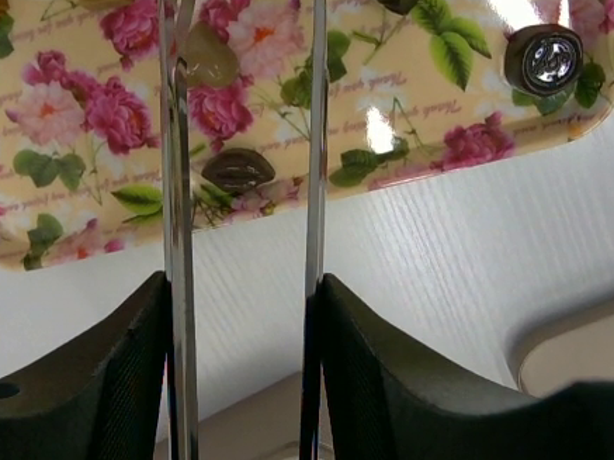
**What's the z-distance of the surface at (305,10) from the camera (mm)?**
226 mm.

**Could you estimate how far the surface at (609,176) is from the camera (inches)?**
9.7 in.

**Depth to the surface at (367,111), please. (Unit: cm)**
23.9 cm.

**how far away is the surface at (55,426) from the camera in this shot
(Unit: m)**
0.052 m.

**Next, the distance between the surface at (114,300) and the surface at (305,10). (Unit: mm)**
170 mm.

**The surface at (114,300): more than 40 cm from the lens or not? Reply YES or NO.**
NO.

